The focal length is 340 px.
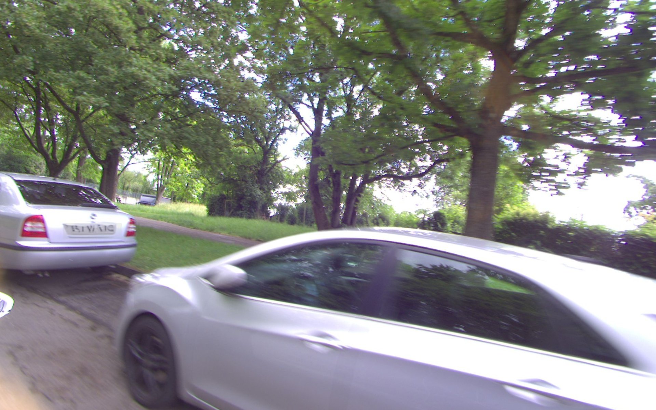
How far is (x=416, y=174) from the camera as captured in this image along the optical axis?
14.4 m

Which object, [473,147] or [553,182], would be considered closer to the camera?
[473,147]

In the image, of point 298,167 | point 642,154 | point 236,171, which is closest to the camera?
point 642,154

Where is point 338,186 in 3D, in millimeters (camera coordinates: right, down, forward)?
(456, -1305, 16679)

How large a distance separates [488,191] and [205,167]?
11.5 meters

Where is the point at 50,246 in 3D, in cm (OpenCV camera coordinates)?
(-350, 39, 422)

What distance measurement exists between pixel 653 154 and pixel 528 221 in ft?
34.0

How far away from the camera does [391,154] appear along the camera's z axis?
6547 mm

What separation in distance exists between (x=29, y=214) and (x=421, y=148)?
21.4ft

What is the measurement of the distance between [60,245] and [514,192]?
22.7 m

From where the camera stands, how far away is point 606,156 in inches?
197

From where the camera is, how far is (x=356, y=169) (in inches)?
315

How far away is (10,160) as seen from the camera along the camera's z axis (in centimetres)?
3640

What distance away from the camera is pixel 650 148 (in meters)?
4.33

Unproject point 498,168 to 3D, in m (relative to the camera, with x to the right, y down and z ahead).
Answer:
(2.72, -0.71, 5.42)

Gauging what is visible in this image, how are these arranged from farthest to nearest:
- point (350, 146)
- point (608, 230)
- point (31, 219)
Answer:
point (608, 230)
point (350, 146)
point (31, 219)

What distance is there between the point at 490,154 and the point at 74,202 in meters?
6.52

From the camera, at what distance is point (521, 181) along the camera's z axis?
20.2ft

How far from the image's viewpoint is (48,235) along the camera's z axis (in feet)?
13.8

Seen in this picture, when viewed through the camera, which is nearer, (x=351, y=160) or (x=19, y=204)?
(x=19, y=204)

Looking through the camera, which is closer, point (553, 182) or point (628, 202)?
point (553, 182)

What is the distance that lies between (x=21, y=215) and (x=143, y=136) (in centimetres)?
433

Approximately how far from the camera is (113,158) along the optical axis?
11.4m
